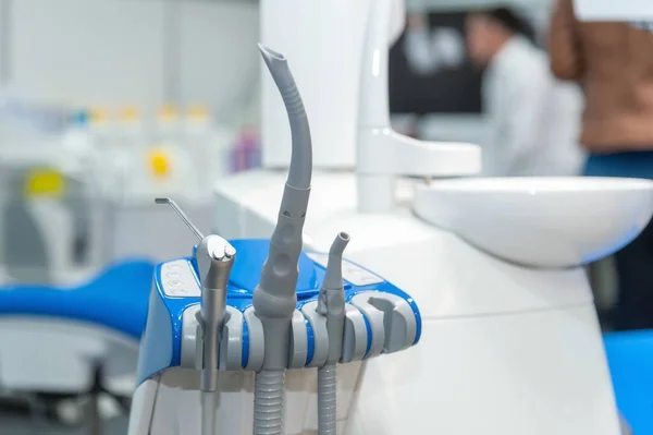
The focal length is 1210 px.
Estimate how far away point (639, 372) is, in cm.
118.9
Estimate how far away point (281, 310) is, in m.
0.901
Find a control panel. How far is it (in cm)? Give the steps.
Position in the image: (180, 279)
Endpoints: (162, 264), (198, 297)
Apparent size = sqrt((198 - 162)^2 + (297 - 264)^2) = 49 px
Real size: about 3.8 cm
Distance = focal length * real size / apparent size = 1210 * 3.8 / 49 = 93.8 cm
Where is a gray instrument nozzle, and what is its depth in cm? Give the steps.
Position in the image: (287, 225)
Endpoints: (276, 369), (285, 59)
Apparent size = sqrt((285 - 276)^2 + (369 - 59)^2) = 310 px
Real size: about 22.9 cm
Distance = focal length * real size / apparent size = 1210 * 22.9 / 310 = 89.4 cm
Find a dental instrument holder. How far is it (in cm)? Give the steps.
Position in the image: (244, 327)
Endpoints: (148, 318), (418, 312)
Apparent size = sqrt((418 - 148)^2 + (318 - 312)^2) = 270 px
Real size: about 20.6 cm
Distance = focal length * real size / apparent size = 1210 * 20.6 / 270 = 92.3 cm
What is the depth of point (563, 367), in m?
1.077
